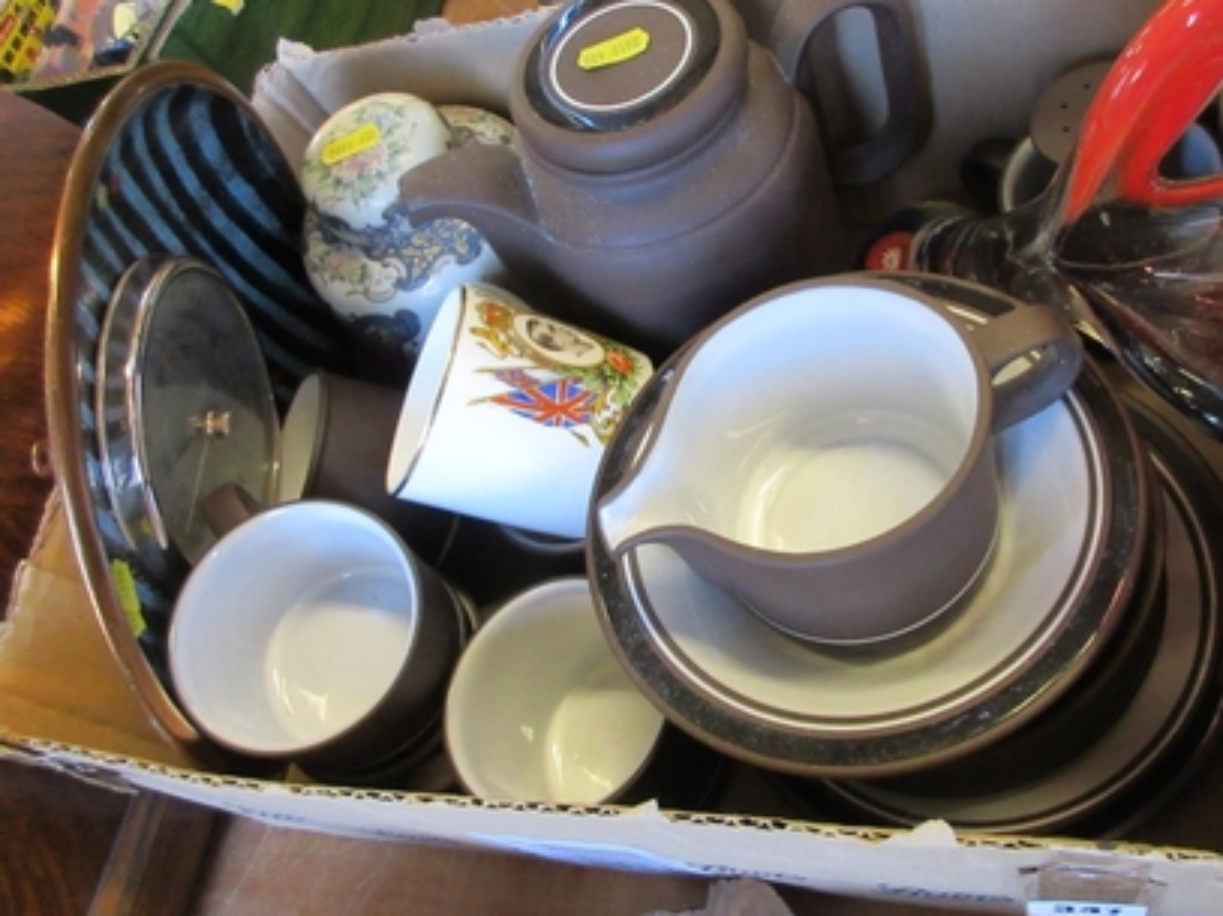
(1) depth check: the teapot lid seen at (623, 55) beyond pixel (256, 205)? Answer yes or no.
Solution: No.
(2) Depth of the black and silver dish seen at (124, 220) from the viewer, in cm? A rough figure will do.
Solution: Approx. 74 centimeters.
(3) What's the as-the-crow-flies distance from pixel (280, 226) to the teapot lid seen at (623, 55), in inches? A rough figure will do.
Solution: Approx. 9 inches.
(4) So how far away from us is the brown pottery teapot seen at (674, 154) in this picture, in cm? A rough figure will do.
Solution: Approx. 68 centimeters.
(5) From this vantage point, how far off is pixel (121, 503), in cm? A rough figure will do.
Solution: Approx. 71 centimeters.
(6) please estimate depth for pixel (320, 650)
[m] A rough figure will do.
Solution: Approx. 0.80 meters.
